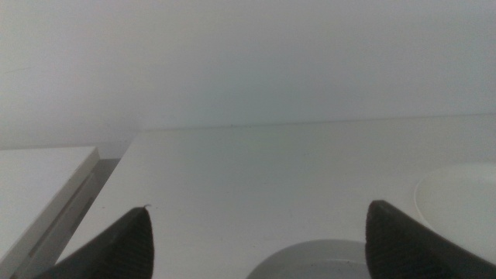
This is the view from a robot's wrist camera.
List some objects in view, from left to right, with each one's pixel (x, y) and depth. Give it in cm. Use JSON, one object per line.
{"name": "gray plate", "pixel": [326, 259], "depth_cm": 34.2}
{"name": "white plate", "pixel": [458, 202], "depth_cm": 41.1}

